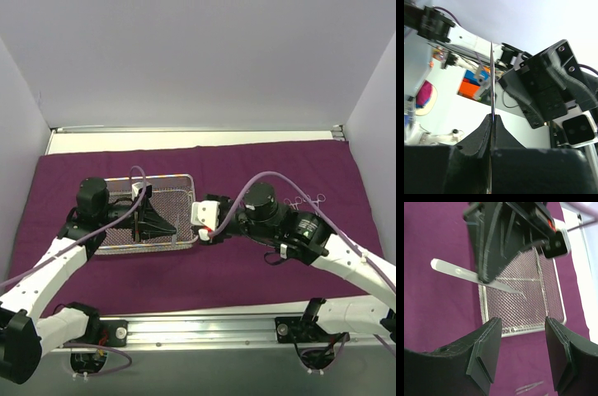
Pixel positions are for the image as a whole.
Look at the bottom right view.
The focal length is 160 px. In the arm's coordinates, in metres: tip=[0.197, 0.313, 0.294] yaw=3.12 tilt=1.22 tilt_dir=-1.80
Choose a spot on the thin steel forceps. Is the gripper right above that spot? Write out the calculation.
Thin steel forceps: pixel (464, 275)
Where the gripper would land: (463, 335)
Offset right in the picture ≈ -0.054 m
Offset up in the picture ≈ 0.033 m
Picture right, in the arm's axes = (cos(yaw), sin(yaw)) = (cos(3.12), sin(3.12)) = (-1.000, 0.022)
Picture up, in the arm's axes = (-sin(yaw), cos(yaw)) = (-0.022, -1.000)
Move = offset right · picture right + offset up · picture up = -0.054 · (-1.000, 0.022) + 0.033 · (-0.022, -1.000) = (0.053, -0.034) m
Target = tip + move = (0.197, 0.313) + (0.053, -0.034) = (0.250, 0.279) m
Distance to move = √(0.053² + (-0.034)²) = 0.063 m
Lined up (within 0.02 m)? 0.063 ≥ 0.02, so no
